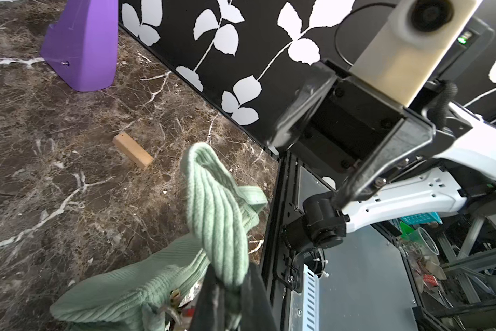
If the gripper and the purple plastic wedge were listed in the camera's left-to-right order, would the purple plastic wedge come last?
No

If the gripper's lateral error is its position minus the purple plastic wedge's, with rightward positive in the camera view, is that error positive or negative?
Positive

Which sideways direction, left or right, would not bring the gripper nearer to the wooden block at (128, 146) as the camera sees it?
Right

